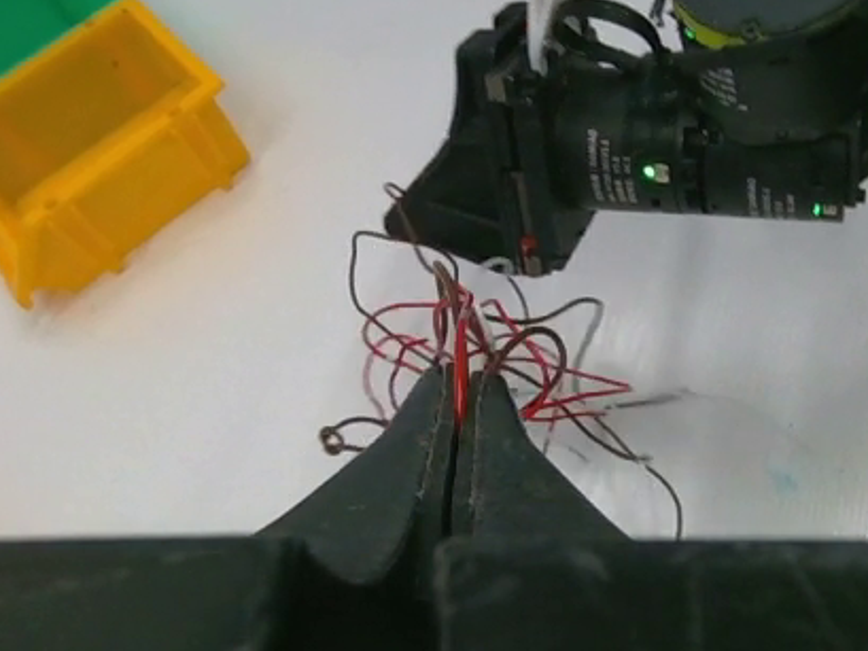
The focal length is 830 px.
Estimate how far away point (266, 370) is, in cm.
48.8
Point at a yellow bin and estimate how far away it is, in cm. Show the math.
Position in the image: (98, 177)
Endpoints: (31, 60), (150, 236)
Size in pixels = √((150 - 31)² + (236 - 60)²) = 212 px
Real size ≈ 13.4 cm
Depth = focal length · real size / size in pixels = 830 · 13.4 / 212 = 52.5 cm
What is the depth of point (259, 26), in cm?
64.0
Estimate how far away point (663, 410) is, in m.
0.441
